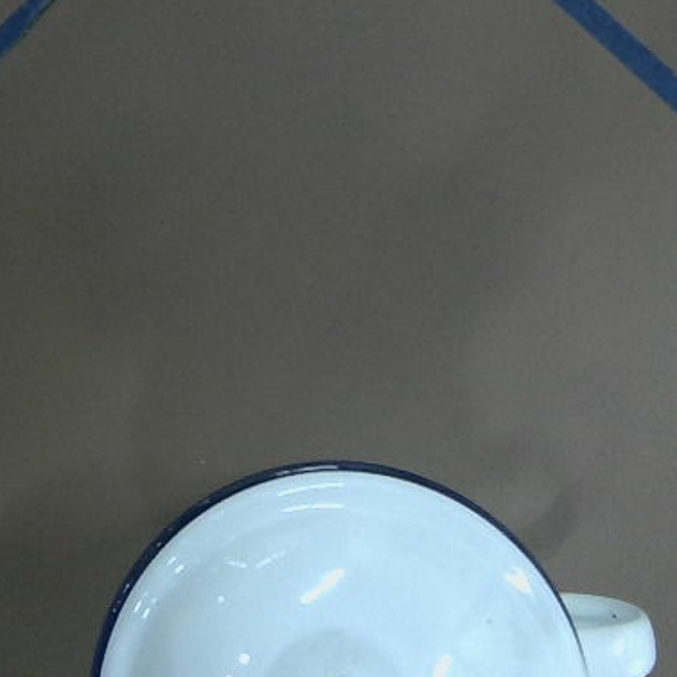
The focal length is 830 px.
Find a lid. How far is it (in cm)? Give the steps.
Position in the image: (336, 631)
Endpoints: (108, 630), (571, 630)
Span in the image = 571 - 108 = 463 px
Physical span ~ 10.0 cm
Depth = focal length * physical span / span in the image = 830 * 10.0 / 463 = 17.9 cm
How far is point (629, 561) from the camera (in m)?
0.279
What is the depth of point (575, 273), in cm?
28.6
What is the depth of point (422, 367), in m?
0.287
